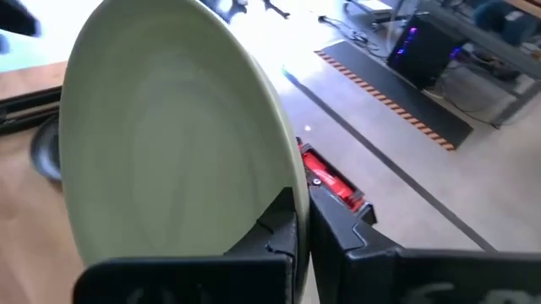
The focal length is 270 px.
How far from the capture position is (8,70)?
57.6 cm

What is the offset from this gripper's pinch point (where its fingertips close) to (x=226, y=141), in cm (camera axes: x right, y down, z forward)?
(-3.5, -2.4, 2.4)

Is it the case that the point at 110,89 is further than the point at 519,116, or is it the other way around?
the point at 519,116

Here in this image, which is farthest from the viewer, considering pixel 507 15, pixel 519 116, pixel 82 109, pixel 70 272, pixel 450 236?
pixel 519 116

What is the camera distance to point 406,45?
2.610 m

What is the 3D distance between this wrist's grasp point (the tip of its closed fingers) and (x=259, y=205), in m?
0.026

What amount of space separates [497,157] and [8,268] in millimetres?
2878

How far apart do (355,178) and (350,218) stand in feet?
5.724

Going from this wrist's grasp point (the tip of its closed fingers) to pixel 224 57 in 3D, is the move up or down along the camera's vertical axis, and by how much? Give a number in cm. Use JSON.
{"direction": "up", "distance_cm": 5.9}

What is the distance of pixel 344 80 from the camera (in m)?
2.455

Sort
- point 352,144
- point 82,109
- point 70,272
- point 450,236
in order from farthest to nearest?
1. point 352,144
2. point 450,236
3. point 70,272
4. point 82,109

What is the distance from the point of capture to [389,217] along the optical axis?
161.6 centimetres

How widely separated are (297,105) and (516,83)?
2.182 m

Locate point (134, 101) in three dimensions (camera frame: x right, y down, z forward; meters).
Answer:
(-0.085, -0.031, 0.163)

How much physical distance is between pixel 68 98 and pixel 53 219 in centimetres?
34.3

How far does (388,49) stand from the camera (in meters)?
3.019

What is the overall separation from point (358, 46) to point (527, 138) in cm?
180.3

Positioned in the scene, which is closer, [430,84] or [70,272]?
[70,272]

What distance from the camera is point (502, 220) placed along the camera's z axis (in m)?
1.809

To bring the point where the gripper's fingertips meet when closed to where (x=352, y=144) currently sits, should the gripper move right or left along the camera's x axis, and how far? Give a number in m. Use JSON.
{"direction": "right", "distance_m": 0.535}

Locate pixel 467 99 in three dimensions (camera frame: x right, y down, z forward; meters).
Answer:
(1.899, -0.533, 2.699)

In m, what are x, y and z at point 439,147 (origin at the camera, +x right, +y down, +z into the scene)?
(1.294, -0.043, 2.149)

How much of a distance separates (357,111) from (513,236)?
1.314m

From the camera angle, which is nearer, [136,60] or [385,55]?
[136,60]

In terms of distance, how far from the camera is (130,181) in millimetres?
175

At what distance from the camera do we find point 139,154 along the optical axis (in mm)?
170

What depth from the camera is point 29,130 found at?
1.623ft
